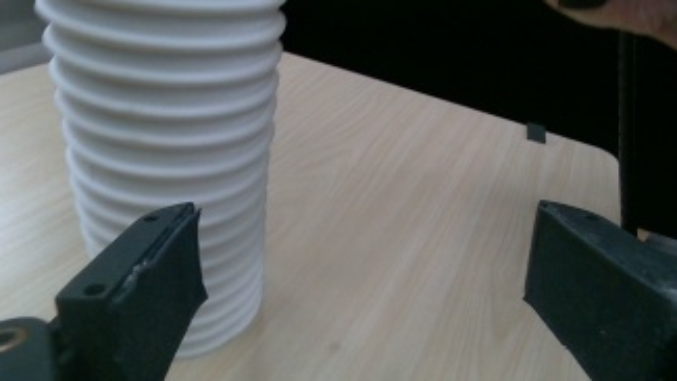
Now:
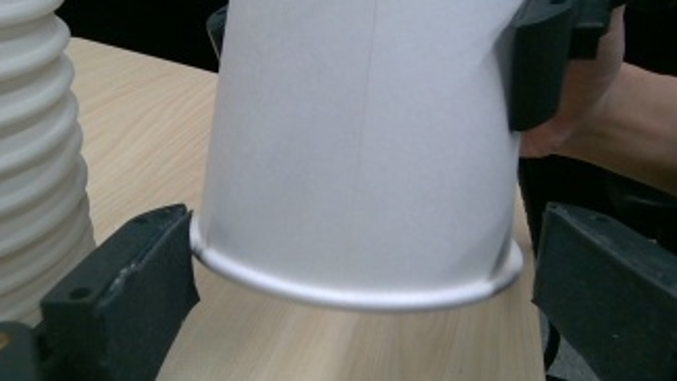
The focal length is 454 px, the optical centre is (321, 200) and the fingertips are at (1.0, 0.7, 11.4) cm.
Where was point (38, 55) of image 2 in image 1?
[255, 69]
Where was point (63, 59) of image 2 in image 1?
[274, 73]
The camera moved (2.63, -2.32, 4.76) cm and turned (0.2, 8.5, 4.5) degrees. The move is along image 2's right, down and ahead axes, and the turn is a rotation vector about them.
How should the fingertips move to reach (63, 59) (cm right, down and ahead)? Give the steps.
Same point in image 1: (274, 73)
Lens distortion: small
With the camera's turn undone = (274, 73) rotated by (-0.2, -8.5, -4.5) degrees = (194, 78)
Shift in x = 194 - 63 = 131 px
Pixels from centre = 194 - 321 = -127 px
Depth = (focal length × move right - pixels from centre × move ahead) / shift = (454 × 2.63 - (-127) × 4.76) / 131 = (1194.02 - (-604.52)) / 131 = 1798.54 / 131 = 13.7 cm
Right of the camera = (x - centre x) × depth / focal length = (63 - 321) × 13.7 / 454 = -7.8 cm
Down from the camera = (y - centre y) × depth / focal length = (59 - 200) × 13.7 / 454 = -4.3 cm
Offset = (right, down, depth) - fingertips = (-7.8, -4.3, 13.7) - (1.0, 0.7, 11.4) = (-8.8, -5.0, 2.3) cm
Between the fingers? no
